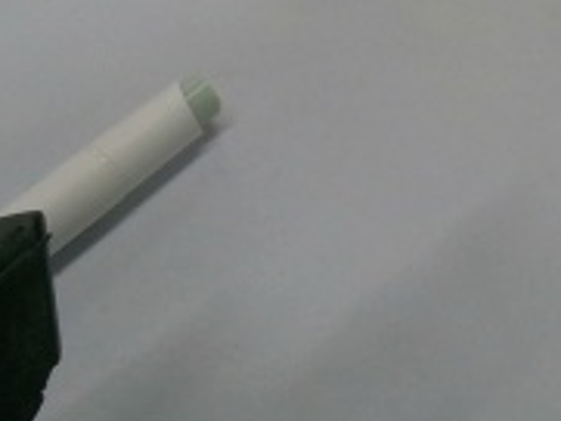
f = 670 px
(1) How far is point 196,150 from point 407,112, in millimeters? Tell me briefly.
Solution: My estimate is 50 mm.
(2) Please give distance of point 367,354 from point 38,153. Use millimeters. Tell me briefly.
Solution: My estimate is 82 mm.
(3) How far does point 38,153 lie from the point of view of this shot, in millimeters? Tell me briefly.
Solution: 147 mm.
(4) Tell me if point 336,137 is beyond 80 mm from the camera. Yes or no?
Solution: Yes.
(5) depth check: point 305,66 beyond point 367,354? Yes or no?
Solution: Yes.
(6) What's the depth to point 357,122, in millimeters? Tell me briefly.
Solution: Roughly 154 mm from the viewpoint.
